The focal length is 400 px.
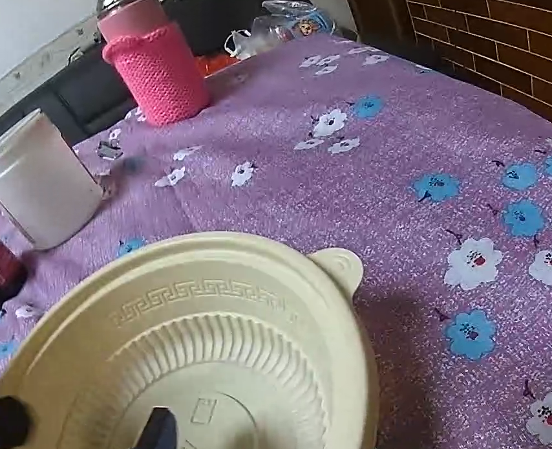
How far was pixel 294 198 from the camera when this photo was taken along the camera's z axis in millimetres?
226

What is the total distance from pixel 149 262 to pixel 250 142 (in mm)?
179

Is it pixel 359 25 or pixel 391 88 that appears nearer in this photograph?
pixel 391 88

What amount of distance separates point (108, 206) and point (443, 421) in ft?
1.008

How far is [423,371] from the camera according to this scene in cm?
12.8

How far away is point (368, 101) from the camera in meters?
0.284

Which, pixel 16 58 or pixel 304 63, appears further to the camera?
pixel 16 58

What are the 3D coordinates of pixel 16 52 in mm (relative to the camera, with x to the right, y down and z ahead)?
(-978, -750, 1222)

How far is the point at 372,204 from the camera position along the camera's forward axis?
0.655 ft

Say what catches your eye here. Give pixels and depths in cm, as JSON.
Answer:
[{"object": "tablecloth", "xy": [483, 204], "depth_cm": 17.2}, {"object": "white tub", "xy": [40, 188], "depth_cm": 28.7}, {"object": "cream bowl", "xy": [231, 385], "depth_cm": 13.3}, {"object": "flask", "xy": [153, 55], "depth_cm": 36.8}]

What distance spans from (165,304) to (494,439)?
129 mm

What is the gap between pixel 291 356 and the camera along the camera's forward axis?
12.5 cm

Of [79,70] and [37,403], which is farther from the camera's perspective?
[79,70]

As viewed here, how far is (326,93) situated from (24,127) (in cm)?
24.9

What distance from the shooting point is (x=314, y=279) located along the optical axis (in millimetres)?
113

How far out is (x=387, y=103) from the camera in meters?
0.270

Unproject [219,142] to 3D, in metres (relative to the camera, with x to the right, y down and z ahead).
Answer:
(-0.046, -0.070, 0.329)

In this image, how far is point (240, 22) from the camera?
49.82 inches
